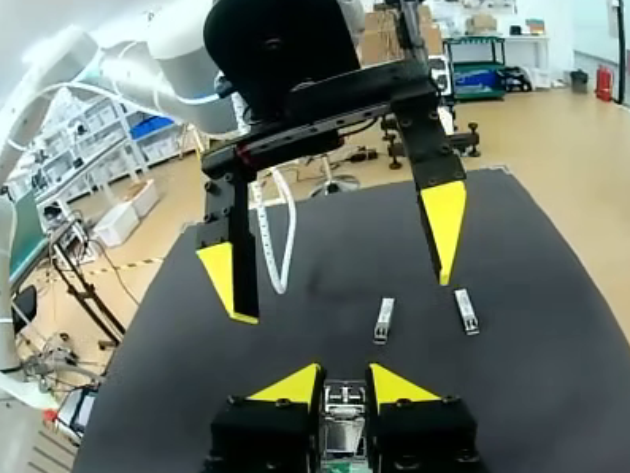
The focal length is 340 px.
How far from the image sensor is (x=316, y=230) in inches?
21.87

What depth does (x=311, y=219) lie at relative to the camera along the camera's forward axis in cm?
58.7

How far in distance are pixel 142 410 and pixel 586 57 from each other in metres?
5.49

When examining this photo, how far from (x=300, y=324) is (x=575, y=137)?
114.80 inches

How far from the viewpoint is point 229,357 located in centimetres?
38.9

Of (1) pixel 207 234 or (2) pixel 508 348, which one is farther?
(2) pixel 508 348

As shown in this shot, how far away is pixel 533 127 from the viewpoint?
7.807ft

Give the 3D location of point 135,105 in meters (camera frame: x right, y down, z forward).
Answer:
(-0.266, -0.190, 0.412)

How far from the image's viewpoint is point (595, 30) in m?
2.57

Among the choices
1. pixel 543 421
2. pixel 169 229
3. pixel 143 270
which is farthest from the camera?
pixel 169 229

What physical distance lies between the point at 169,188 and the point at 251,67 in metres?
3.68

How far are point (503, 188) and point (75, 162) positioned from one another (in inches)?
140.22

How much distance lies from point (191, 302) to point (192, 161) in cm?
385.1

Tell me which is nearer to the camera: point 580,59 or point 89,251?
point 89,251

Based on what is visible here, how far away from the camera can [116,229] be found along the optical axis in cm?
264.9

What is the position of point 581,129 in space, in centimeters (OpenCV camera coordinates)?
(234.2, -100.5, 218.1)

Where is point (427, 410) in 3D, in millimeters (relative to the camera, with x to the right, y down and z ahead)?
(31, 50, 83)

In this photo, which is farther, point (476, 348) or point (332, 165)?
point (332, 165)

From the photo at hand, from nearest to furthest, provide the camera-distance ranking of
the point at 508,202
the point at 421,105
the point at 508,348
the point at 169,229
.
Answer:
the point at 421,105 → the point at 508,348 → the point at 508,202 → the point at 169,229

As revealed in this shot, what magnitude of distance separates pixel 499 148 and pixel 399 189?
211.8cm

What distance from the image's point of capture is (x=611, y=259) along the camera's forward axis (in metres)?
1.10

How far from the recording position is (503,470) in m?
0.19

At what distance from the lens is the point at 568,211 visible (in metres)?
1.45
